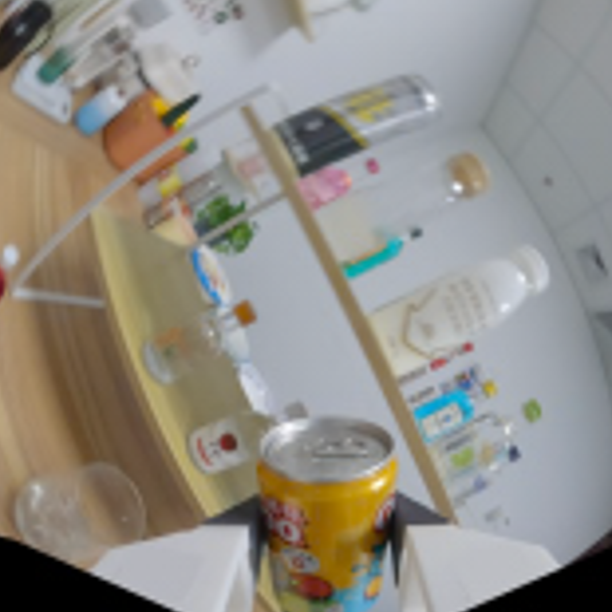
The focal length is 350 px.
<question>How far is the white bottle at 463,309 from where the picture was taken?
A. 111 millimeters B. 218 millimeters C. 428 millimeters D. 840 millimeters</question>
<answer>B</answer>
<question>How far does the wooden shelf at 321,230 lie from the point of view of this shot?
A. 40 millimeters B. 134 millimeters C. 245 millimeters D. 74 millimeters</question>
<answer>C</answer>
<question>Check which of the point at 527,96 and the yellow-orange drink can at 329,515 is farther from the camera.
A. the point at 527,96 B. the yellow-orange drink can at 329,515</question>
<answer>A</answer>
<question>Which has the larger distance to the camera, the black label at 353,124 or the point at 144,211?
A. the black label at 353,124 B. the point at 144,211</question>
<answer>B</answer>
